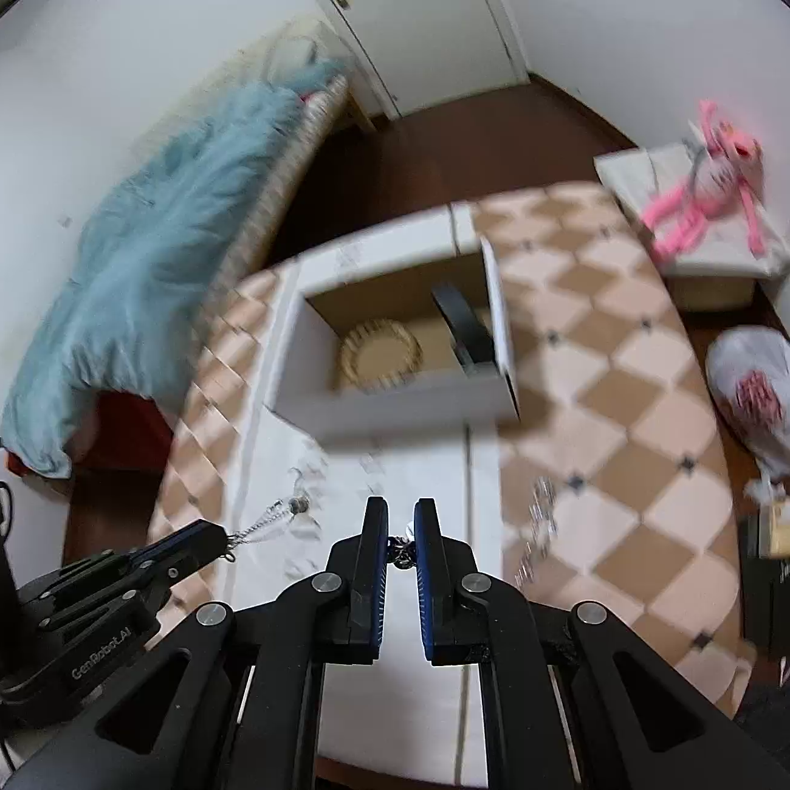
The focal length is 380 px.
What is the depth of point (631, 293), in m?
0.266
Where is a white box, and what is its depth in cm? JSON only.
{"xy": [343, 404], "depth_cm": 26.0}
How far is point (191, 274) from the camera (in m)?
0.541
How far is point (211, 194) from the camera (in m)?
0.606
